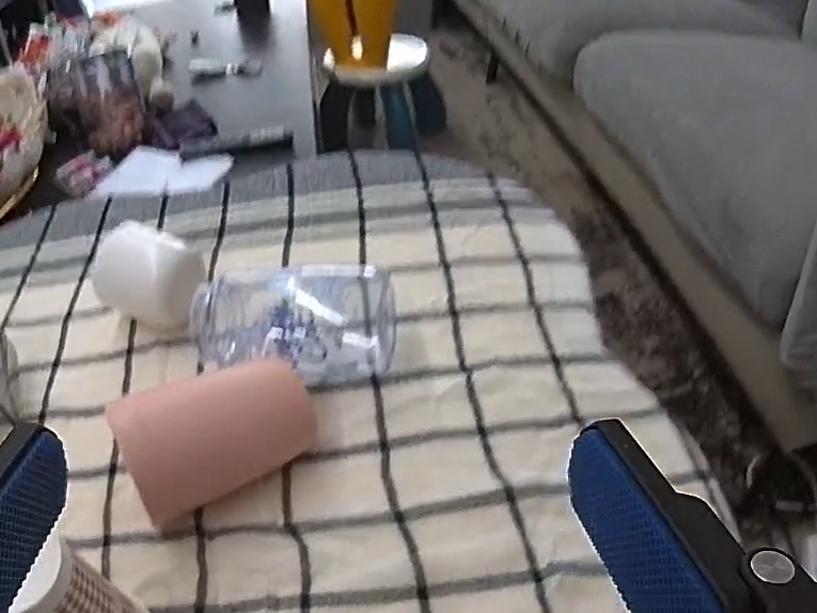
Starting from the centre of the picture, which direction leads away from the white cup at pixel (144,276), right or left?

right

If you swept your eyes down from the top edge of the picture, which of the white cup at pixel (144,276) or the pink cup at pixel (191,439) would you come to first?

the white cup

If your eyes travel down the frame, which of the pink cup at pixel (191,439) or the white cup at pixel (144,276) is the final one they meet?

the pink cup

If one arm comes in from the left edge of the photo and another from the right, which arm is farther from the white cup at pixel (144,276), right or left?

right

